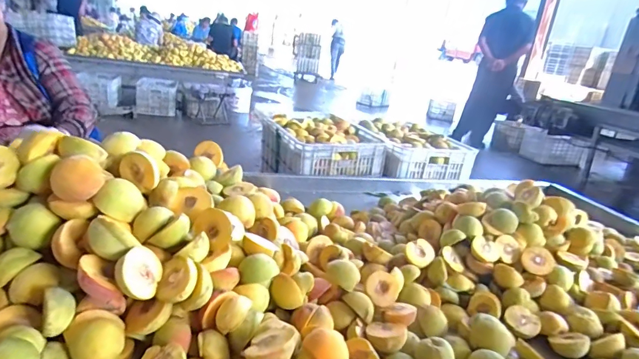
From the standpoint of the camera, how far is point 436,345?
63.4cm

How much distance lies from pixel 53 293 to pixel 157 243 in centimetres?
12.7

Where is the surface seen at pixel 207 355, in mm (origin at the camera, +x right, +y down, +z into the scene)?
(-139, 217, 506)

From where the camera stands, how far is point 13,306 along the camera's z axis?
0.507 meters

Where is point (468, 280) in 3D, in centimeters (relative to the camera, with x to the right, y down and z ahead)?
(30.6, 20.6, 83.6)

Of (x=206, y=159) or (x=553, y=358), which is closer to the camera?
(x=553, y=358)

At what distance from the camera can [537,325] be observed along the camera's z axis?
74.6 cm

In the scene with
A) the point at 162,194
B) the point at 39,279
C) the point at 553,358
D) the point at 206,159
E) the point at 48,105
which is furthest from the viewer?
the point at 48,105

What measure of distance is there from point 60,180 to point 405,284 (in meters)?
0.602

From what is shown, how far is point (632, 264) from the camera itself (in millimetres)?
1064

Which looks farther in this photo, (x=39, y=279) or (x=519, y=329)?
(x=519, y=329)

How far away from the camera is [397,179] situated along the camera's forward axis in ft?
4.875

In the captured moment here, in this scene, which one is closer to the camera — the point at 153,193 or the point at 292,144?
the point at 153,193

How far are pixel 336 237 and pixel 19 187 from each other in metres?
0.586

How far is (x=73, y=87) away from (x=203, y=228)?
103.8 cm

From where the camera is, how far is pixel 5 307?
0.504m

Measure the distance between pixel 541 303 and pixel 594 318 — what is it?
9.3cm

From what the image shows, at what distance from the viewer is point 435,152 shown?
1.465 metres

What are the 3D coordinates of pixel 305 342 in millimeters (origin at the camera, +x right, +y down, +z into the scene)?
(-18, 216, 540)

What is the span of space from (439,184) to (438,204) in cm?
49.6

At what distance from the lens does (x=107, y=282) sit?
1.623 ft

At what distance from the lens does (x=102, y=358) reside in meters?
0.474

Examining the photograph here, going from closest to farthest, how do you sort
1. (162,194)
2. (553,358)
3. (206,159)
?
(162,194) < (553,358) < (206,159)
